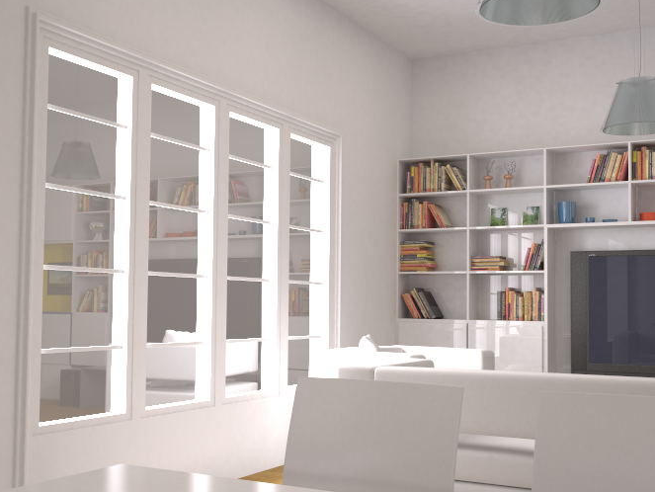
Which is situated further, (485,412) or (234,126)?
(234,126)

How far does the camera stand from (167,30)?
5073mm

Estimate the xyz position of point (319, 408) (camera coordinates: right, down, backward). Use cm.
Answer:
(-2, 44, -238)

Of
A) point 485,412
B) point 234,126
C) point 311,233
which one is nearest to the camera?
point 485,412

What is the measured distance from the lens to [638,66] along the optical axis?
7.59m

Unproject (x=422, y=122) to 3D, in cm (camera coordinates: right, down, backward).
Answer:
(90, -118, -845)

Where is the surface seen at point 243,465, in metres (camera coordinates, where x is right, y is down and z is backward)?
(-0.55, 1.44, -5.69)

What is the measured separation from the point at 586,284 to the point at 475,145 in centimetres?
164

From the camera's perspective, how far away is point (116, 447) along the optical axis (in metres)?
4.58

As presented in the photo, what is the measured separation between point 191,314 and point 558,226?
11.6ft

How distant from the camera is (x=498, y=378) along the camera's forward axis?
369 centimetres

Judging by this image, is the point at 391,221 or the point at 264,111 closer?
the point at 264,111

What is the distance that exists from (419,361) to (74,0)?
2534mm

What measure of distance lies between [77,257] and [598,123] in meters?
5.00

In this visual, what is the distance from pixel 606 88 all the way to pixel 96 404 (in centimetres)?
527

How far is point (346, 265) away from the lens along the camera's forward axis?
23.4ft

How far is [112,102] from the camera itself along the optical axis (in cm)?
470

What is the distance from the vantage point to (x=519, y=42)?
799 centimetres

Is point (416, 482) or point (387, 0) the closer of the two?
point (416, 482)

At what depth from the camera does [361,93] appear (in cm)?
745

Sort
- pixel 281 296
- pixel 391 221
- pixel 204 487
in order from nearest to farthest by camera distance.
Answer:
pixel 204 487 → pixel 281 296 → pixel 391 221

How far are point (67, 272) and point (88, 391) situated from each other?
0.64 meters

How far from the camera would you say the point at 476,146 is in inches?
322
